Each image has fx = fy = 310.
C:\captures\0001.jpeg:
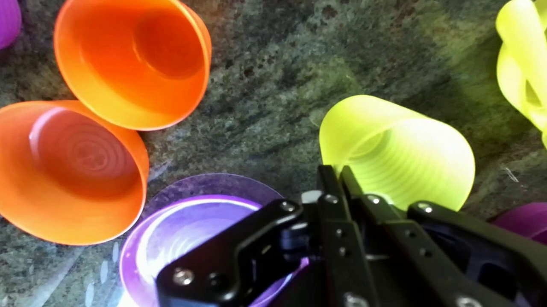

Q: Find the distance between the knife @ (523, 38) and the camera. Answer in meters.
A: Approximately 0.195 metres.
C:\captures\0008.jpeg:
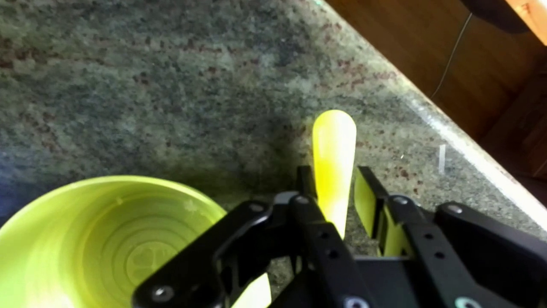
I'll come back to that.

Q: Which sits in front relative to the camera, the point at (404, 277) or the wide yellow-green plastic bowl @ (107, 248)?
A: The point at (404, 277).
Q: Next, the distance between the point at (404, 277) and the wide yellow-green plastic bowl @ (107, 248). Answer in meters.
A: Approximately 0.151 metres.
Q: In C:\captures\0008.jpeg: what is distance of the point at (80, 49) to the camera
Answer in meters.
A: Approximately 0.159 metres.
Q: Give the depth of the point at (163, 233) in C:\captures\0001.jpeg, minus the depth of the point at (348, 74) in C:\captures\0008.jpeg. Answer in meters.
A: 0.132 metres.
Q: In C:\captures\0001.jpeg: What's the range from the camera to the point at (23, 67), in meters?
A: Approximately 0.241 metres.
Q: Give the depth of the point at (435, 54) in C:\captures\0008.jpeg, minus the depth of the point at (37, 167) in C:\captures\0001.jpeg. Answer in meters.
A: 0.839 metres.
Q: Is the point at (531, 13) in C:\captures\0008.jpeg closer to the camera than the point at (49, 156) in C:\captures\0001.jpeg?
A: No.
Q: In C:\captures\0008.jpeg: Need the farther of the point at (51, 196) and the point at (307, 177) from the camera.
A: The point at (307, 177).
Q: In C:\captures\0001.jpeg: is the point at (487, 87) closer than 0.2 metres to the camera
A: No.
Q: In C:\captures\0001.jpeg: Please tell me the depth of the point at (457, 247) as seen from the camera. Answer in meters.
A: Approximately 0.109 metres.
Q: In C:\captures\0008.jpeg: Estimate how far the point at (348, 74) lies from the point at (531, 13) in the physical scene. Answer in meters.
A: Approximately 0.287 metres.
